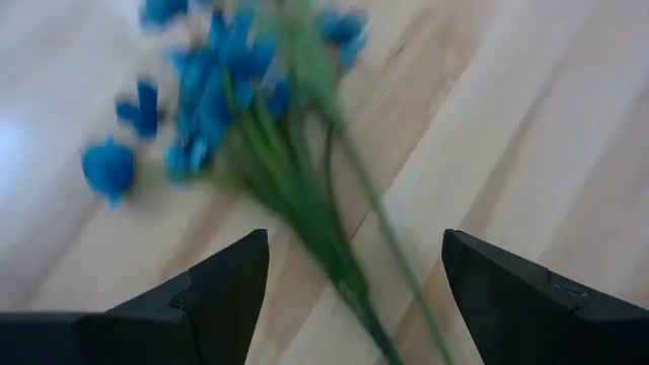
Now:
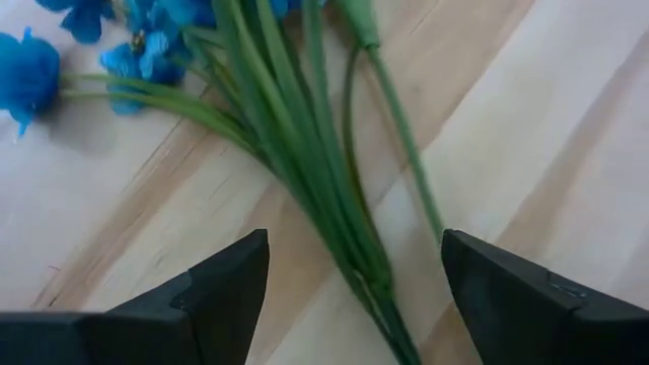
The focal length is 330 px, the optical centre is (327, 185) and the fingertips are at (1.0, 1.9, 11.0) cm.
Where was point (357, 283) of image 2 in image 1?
[344, 289]
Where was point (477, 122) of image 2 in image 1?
[420, 170]
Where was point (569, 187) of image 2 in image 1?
[493, 207]
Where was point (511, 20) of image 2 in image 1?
[442, 95]
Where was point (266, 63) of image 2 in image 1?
[266, 145]
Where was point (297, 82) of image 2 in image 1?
[288, 155]
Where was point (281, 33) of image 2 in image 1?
[277, 128]
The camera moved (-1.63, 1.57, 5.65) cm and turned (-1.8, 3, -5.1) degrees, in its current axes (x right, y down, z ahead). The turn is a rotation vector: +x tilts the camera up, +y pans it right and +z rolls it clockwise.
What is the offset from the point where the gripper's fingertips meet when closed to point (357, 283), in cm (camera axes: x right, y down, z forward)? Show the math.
Same point in image 1: (344, 289)
Lens distortion: small
Corrected for the turn = (344, 289) rotated by (1.8, -3, 5.1) degrees = (318, 278)
Disparity in x = 318 − 357 = -39 px
Pixels from centre = 318 − 327 = -9 px
Depth = (focal length × move right − pixels from centre × move ahead) / disparity = (330 × (-1.63) − (-9) × 5.65) / (-39) = (-537.9 − (-50.85)) / (-39) = -487.05 / (-39) = 12.5 cm
Right of the camera = (x − centre x) × depth / focal length = (357 − 327) × 12.5 / 330 = 1.1 cm
Down from the camera = (y − centre y) × depth / focal length = (283 − 185) × 12.5 / 330 = 3.7 cm
From the fingertips = (right, down, depth) − fingertips = (1.1, 3.7, 12.5) − (1.0, 1.9, 11.0) = (0.1, 1.8, 1.5) cm
Between the fingers? no
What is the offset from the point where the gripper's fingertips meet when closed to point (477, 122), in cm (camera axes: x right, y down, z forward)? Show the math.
Same point in image 1: (420, 170)
Lens distortion: small
Corrected for the turn = (420, 170) rotated by (1.8, -3, 5.1) degrees = (403, 167)
Disparity in x = 403 − 477 = -74 px
Pixels from centre = 403 − 327 = 76 px
Depth = (focal length × move right − pixels from centre × move ahead) / disparity = (330 × (-1.63) − 76 × 5.65) / (-74) = (-537.9 − 429.4) / (-74) = -967.3 / (-74) = 13.1 cm
Right of the camera = (x − centre x) × depth / focal length = (477 − 327) × 13.1 / 330 = 6.0 cm
Down from the camera = (y − centre y) × depth / focal length = (122 − 185) × 13.1 / 330 = -2.5 cm
From the fingertips = (right, down, depth) − fingertips = (6.0, -2.5, 13.1) − (1.0, 1.9, 11.0) = (5.0, -4.4, 2.1) cm
Between the fingers? no
